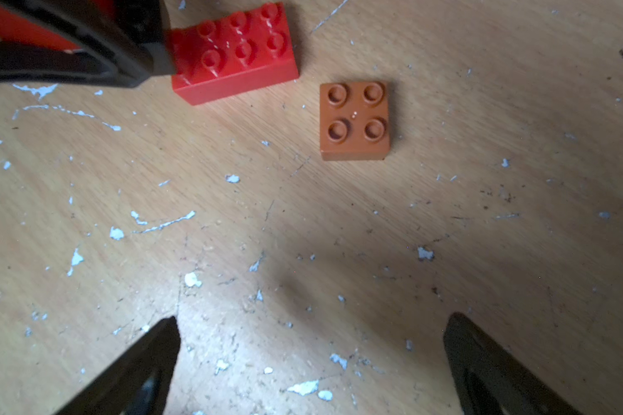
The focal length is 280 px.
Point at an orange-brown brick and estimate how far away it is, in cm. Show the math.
Pixel: (354, 104)
Edges: (320, 121), (388, 120)
Size in the image = sqrt((388 - 320)**2 + (121 - 120)**2) = 68 px
Physical size ~ 3.1 cm
Depth = focal length * physical size / size in the image = 280 * 3.1 / 68 = 12.8 cm
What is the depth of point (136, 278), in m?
0.15
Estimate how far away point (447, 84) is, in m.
0.15
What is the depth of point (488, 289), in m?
0.13
